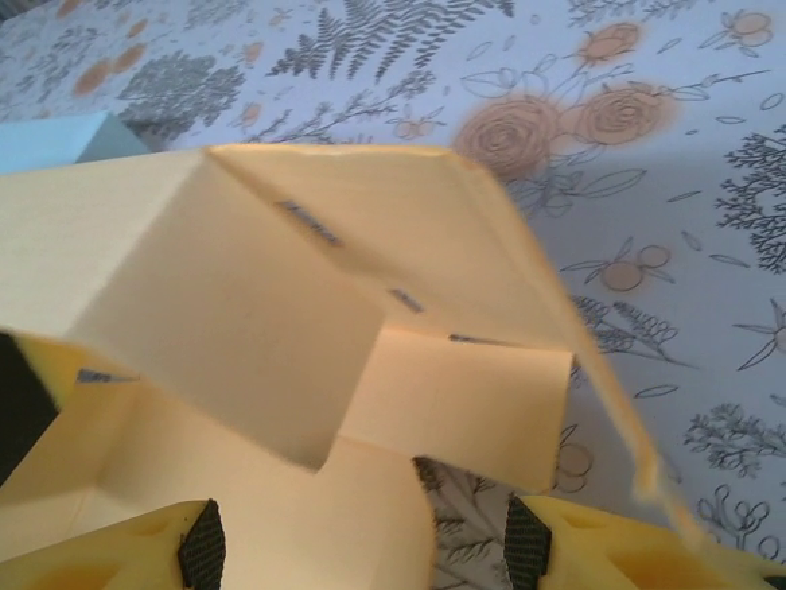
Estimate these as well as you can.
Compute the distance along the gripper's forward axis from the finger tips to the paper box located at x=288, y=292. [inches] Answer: 1.0 in
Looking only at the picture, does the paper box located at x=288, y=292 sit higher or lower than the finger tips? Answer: higher
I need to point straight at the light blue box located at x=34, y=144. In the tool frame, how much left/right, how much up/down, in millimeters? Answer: 189 mm left; 38 mm up
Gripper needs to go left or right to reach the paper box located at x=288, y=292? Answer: left
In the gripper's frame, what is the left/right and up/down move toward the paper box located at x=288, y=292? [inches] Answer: 0.6 in left; 1.3 in up
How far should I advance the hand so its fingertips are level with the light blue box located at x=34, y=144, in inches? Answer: 9.9 in
